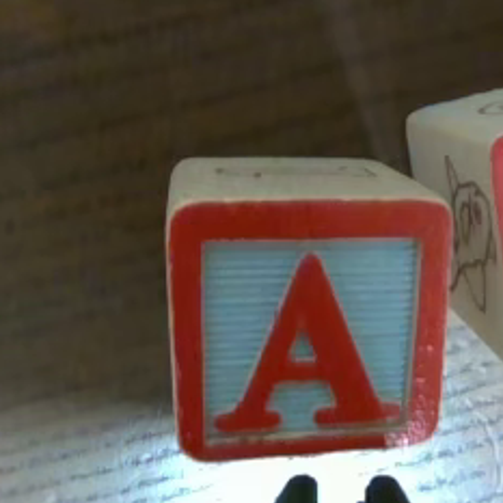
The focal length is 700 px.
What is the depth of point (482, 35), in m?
0.099
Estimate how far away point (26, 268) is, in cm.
9.5
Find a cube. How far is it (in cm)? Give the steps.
Position in the image: (309, 238)
Edges: (169, 308), (445, 308)
Size in the image = 445 - 169 = 276 px
Actual size ≈ 2.9 cm
Depth = focal length · actual size / size in the image = 700 · 2.9 / 276 = 7.4 cm
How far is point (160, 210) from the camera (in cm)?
9.7
